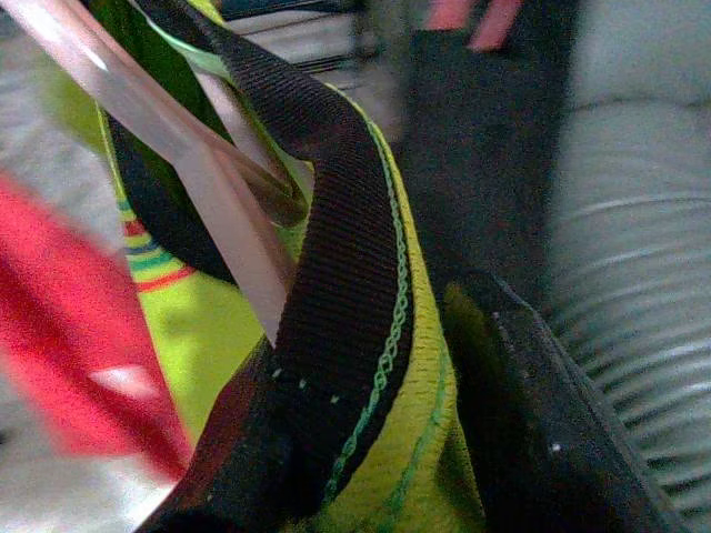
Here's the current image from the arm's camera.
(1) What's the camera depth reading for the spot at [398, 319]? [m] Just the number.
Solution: 0.060
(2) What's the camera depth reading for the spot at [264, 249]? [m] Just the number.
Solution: 0.072
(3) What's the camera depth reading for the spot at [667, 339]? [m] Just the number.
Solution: 0.364
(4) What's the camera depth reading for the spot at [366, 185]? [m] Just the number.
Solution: 0.070
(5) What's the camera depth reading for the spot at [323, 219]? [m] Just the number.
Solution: 0.065
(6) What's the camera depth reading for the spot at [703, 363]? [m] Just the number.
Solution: 0.349
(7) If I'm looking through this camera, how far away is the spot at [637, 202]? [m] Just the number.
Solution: 0.443
